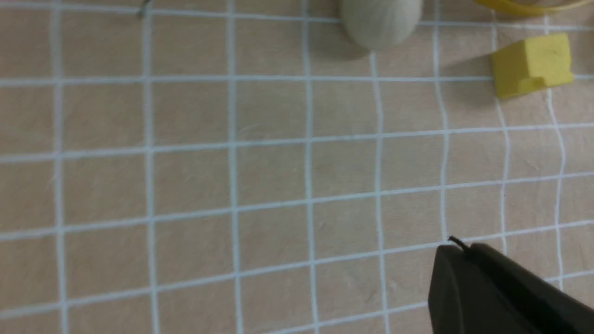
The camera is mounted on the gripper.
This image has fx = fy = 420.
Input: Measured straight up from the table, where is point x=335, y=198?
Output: 0 millimetres.
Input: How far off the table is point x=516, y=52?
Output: 26 millimetres.
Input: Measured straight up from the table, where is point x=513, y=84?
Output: 21 millimetres.
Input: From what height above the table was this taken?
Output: 265 millimetres.
